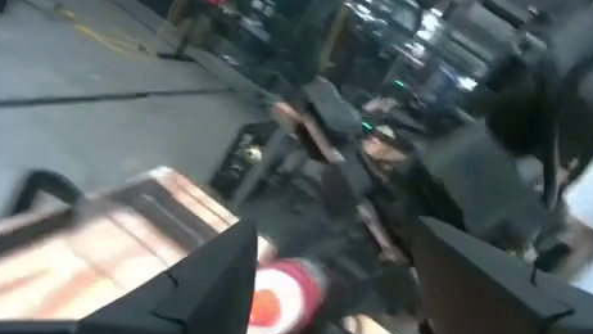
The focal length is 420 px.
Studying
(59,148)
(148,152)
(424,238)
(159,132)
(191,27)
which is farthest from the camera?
(191,27)

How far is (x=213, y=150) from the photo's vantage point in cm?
330.1

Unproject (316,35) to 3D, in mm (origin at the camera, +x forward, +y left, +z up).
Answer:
(4529, -219, 1438)

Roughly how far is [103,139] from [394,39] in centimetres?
300.0

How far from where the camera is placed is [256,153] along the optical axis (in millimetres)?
2490

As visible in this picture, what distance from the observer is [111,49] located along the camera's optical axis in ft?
12.805

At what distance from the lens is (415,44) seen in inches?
165.95

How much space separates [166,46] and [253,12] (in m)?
1.123

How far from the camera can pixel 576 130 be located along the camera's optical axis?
0.201 meters

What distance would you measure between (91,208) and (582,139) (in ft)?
2.000

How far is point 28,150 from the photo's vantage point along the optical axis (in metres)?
2.059

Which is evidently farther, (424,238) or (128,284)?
(128,284)

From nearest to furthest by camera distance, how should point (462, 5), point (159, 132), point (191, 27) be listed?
point (159, 132) < point (462, 5) < point (191, 27)

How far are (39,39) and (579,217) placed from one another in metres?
4.870

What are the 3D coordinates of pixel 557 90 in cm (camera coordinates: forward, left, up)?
(19.5, -12.5, 3.7)

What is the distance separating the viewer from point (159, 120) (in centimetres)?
322.6

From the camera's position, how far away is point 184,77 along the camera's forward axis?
4448mm

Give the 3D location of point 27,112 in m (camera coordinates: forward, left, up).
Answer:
(2.328, 1.503, 0.306)

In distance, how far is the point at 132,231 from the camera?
2.119 ft

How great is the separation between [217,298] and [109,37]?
461.2 cm

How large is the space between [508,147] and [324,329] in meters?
0.516

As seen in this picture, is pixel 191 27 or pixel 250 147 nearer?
pixel 250 147

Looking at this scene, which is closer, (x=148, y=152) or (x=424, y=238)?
(x=424, y=238)
